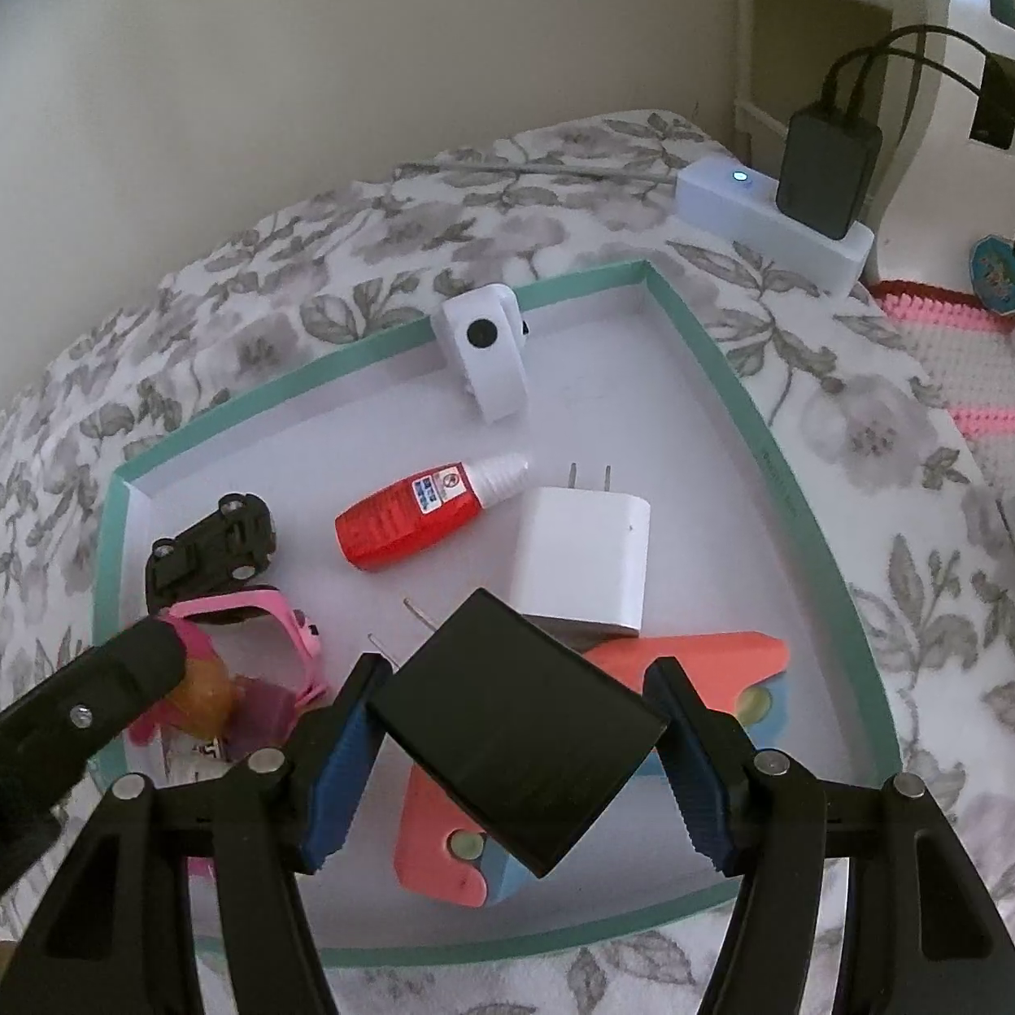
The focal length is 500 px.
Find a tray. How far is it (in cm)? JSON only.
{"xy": [633, 389], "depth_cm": 19.6}
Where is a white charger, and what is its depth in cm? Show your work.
Location: (583, 542)
Endpoints: (572, 635), (585, 489)
Apparent size = sqrt((585 - 572)^2 + (635 - 489)^2) = 147 px
Actual size: about 4.4 cm
Depth = focal length * actual size / apparent size = 500 * 4.4 / 147 = 15.0 cm
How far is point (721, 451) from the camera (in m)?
0.179
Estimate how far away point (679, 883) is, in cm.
12.5
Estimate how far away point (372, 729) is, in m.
0.097
